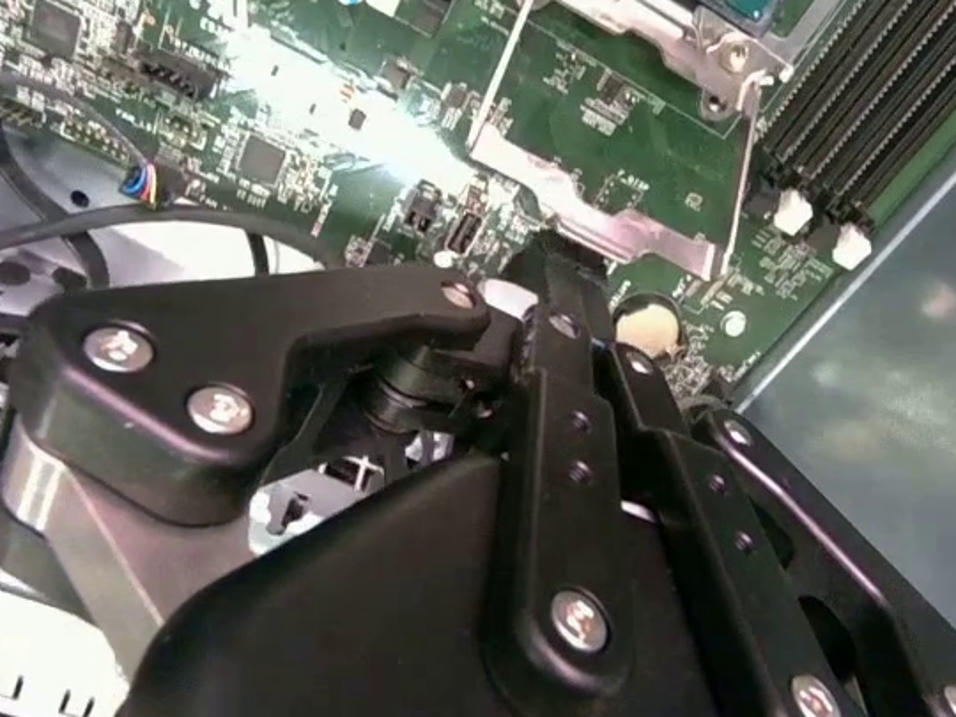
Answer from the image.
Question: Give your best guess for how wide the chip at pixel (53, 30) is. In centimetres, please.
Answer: About 1.1 cm.

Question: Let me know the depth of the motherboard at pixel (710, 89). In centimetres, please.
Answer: About 17.9 cm.

